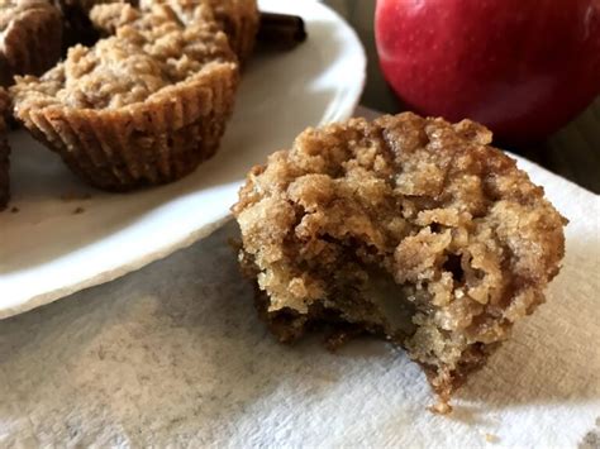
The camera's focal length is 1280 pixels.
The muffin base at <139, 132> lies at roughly 38.2cm from the camera.
